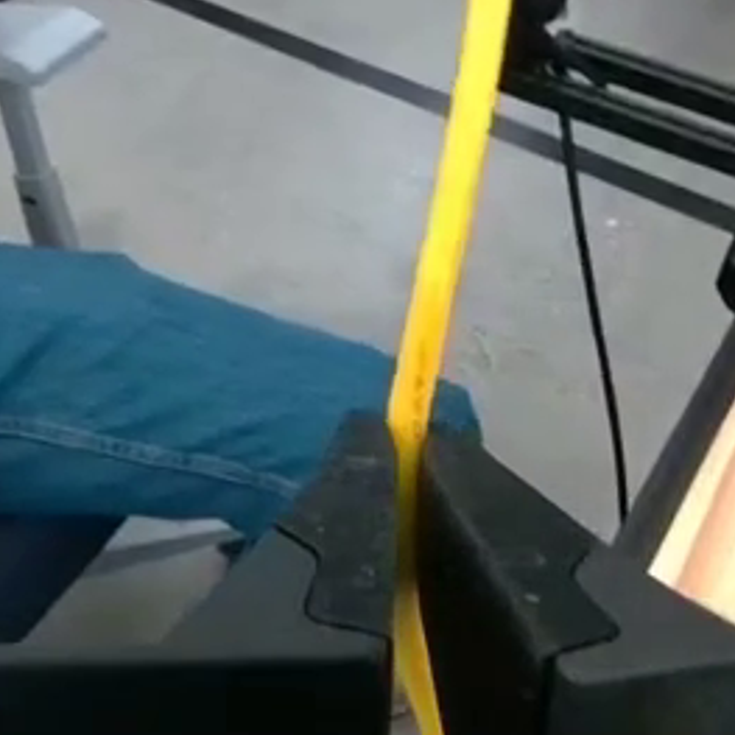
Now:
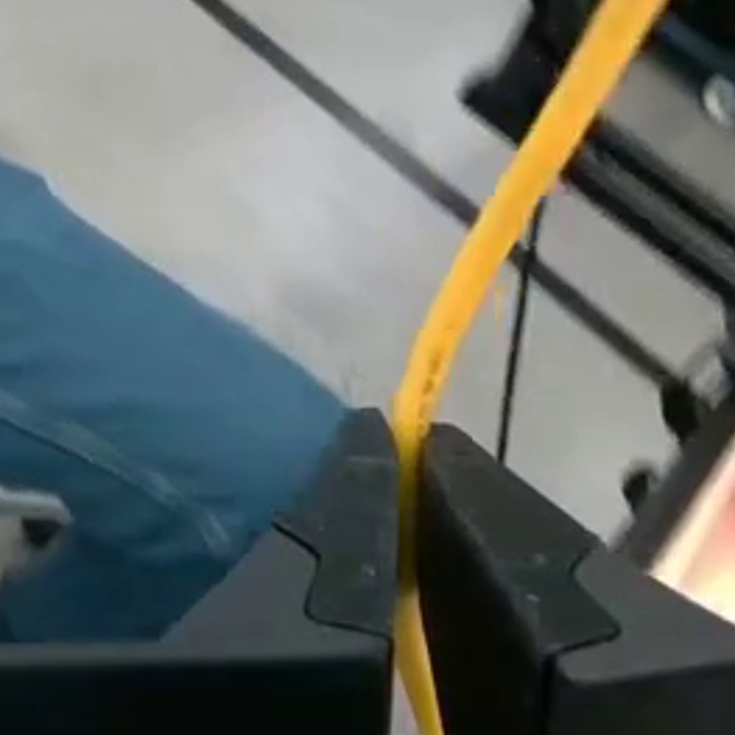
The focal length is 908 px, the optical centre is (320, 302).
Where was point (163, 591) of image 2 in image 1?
hidden
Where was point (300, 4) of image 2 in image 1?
[342, 5]
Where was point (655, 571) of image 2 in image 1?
[715, 444]
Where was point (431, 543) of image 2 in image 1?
on the gripper
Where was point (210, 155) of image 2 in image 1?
[298, 174]
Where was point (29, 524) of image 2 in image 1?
[224, 547]
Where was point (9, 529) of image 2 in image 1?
[210, 556]
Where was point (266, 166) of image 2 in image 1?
[352, 167]
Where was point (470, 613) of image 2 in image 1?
on the gripper
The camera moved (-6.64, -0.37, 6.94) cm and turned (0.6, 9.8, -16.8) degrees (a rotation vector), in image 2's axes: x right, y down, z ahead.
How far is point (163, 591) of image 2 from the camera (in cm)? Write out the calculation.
Same point in image 1: hidden, so can't triangulate
Depth by eye ≈ 60.5 cm
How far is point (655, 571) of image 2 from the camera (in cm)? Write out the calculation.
Same point in image 1: (715, 444)
Lens distortion: small
Without the rotation = (715, 444) rotated by (-0.6, -9.8, 16.8) degrees = (489, 527)
Shift in x = 489 - 655 = -166 px
Pixels from centre = 489 - 320 = 169 px
Depth = (focal length × move right - pixels from centre × move ahead) / shift = (908 × (-6.64) - 169 × 6.94) / (-166) = (-6029.12 - 1172.86) / (-166) = -7201.98 / (-166) = 43.4 cm
